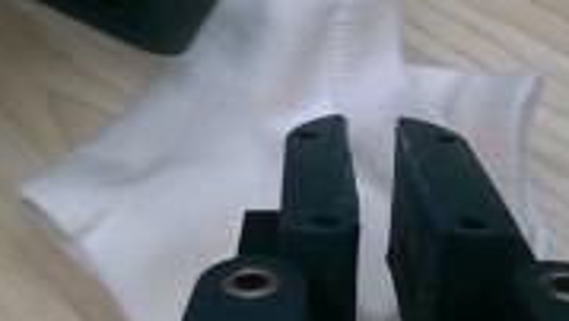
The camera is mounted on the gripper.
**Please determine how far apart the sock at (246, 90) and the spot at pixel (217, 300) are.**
About 6.1 cm

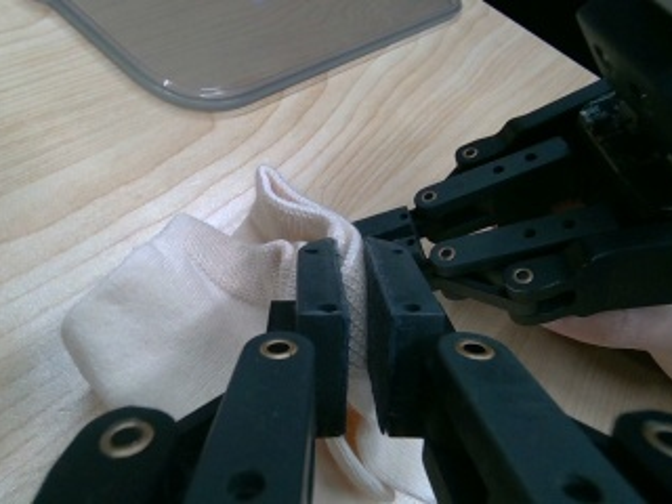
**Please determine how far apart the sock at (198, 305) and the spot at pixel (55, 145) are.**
About 11.7 cm

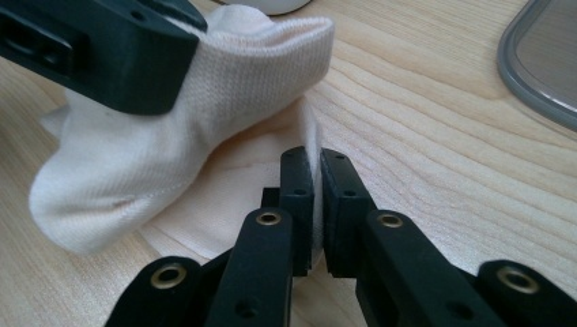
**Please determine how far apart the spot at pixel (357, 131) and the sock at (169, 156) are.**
About 7.9 cm

